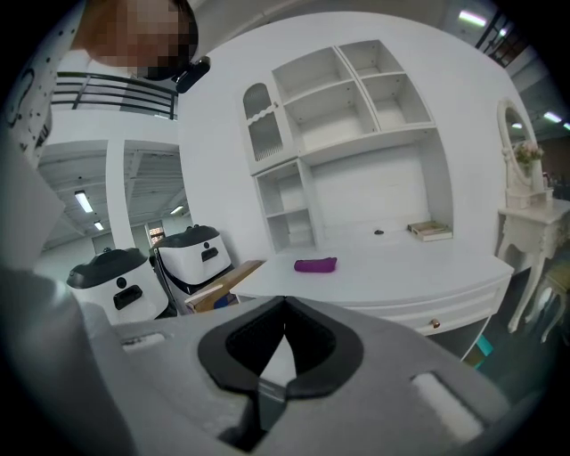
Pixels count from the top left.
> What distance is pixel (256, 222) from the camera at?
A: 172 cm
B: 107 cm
B: 107 cm
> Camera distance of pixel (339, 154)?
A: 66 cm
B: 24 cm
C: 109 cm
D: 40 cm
A: 66 cm
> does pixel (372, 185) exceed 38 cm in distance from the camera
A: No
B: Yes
B: Yes
